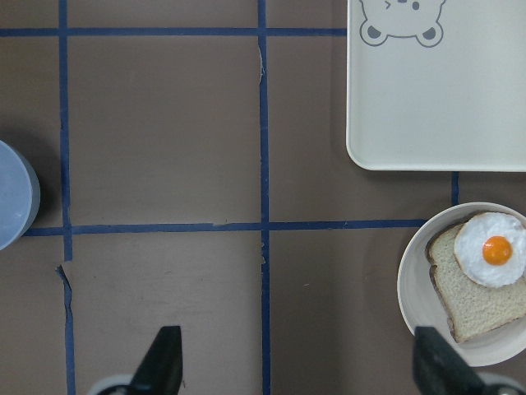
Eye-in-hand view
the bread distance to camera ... 46.5 cm.
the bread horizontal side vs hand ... Right.
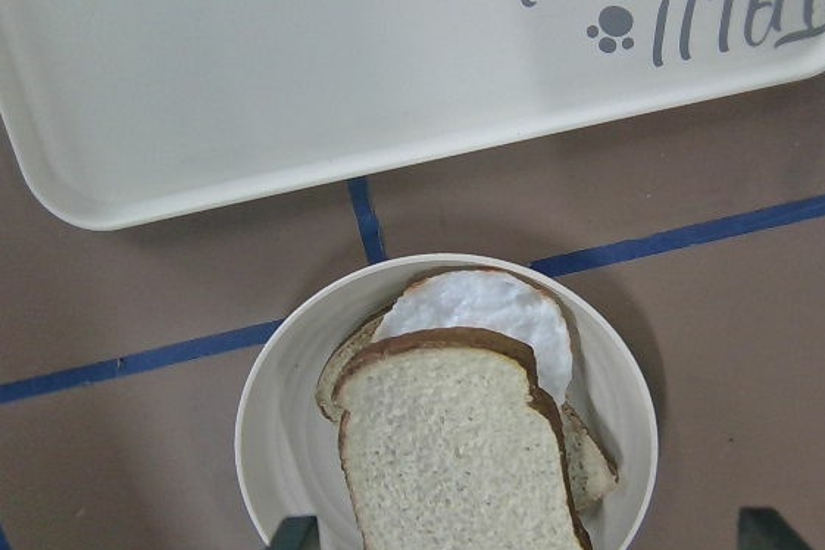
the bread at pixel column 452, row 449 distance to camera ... 30.5 cm.
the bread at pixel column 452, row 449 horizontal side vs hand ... Left.
